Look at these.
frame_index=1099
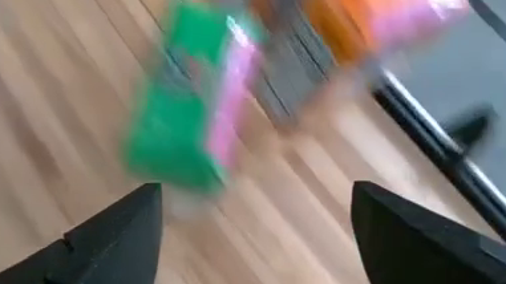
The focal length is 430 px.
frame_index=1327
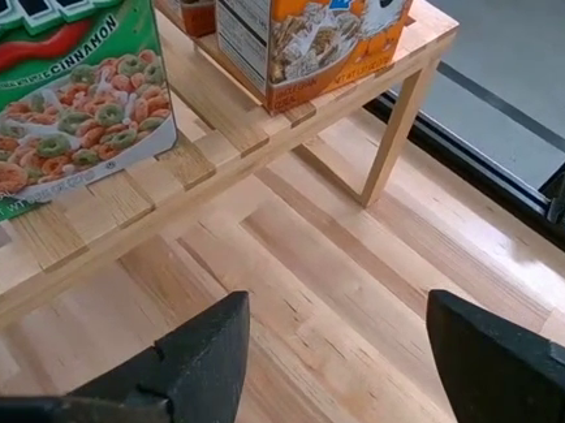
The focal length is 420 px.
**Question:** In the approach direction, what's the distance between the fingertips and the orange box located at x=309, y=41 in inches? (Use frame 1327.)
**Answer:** 3.0

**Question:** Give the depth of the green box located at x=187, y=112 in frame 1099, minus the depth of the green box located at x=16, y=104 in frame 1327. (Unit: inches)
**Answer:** 2.1

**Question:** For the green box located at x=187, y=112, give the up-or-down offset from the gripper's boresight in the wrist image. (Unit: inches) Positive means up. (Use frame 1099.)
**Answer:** +0.1

